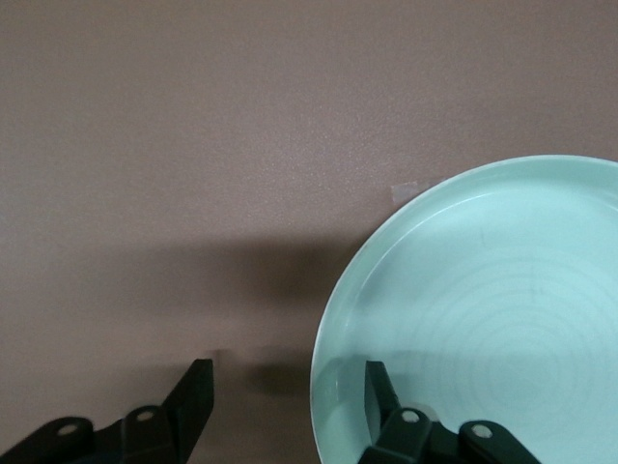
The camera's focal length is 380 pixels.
plate in view = yes
